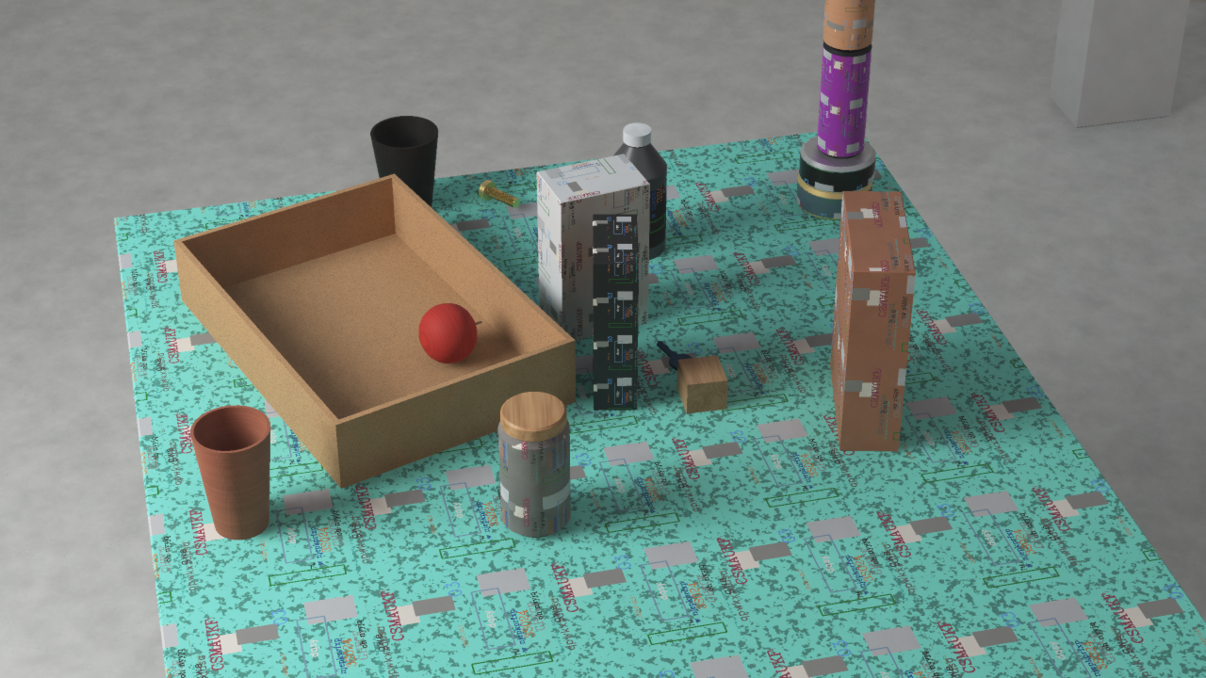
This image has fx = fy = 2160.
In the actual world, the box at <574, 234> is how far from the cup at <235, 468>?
About 1.5 feet

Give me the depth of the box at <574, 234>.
About 7.1 feet

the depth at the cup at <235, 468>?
About 6.3 feet

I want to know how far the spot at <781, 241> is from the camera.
About 7.9 feet

